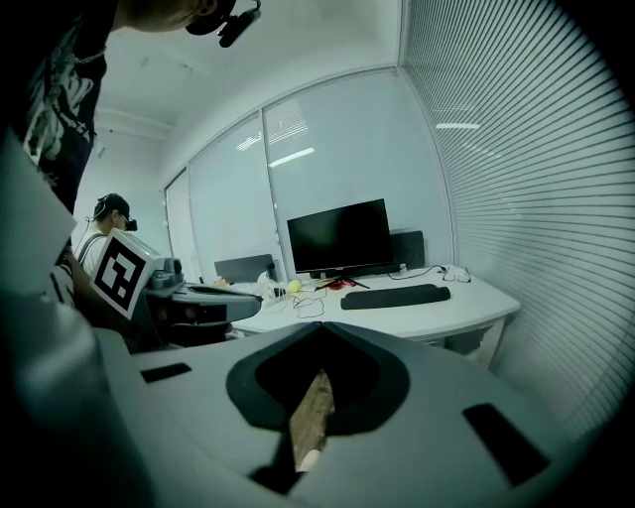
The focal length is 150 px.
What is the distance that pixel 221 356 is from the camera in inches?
2.06

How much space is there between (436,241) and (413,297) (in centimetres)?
55.5

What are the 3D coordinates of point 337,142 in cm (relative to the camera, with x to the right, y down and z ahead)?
(12.3, -78.5, 94.5)

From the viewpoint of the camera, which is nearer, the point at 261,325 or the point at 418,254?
the point at 261,325

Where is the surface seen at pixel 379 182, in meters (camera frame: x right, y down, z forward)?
(0.392, -0.460, 0.915)

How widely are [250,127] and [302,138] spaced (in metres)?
0.63

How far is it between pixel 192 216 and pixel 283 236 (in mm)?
1405

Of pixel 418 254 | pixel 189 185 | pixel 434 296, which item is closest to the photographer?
pixel 434 296

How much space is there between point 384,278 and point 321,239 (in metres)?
0.46

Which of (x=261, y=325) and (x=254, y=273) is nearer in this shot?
(x=261, y=325)

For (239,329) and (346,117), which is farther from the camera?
(346,117)

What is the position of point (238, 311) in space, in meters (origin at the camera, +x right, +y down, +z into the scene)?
(-0.093, 0.069, 0.151)

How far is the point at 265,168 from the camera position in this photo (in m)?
1.14

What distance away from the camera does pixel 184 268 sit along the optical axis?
68.77 inches

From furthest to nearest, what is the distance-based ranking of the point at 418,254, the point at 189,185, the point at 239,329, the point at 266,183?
the point at 189,185, the point at 266,183, the point at 418,254, the point at 239,329

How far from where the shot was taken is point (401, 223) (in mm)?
916

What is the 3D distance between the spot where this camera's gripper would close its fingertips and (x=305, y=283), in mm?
942

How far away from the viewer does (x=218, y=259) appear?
146.4 centimetres

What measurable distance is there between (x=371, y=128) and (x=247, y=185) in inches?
43.97

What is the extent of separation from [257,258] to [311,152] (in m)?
0.96

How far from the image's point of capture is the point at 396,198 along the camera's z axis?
902 mm

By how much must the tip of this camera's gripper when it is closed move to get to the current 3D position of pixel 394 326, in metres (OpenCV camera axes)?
(0.264, 0.213, 0.354)

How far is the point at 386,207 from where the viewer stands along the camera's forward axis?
92.9cm

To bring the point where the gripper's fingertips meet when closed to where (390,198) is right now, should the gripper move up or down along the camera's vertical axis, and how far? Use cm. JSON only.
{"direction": "up", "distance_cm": 39.7}

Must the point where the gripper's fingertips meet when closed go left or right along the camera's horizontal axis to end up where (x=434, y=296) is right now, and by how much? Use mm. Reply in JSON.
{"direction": "right", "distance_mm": 477}

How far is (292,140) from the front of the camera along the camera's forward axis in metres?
1.04

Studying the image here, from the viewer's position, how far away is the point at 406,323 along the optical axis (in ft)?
1.50
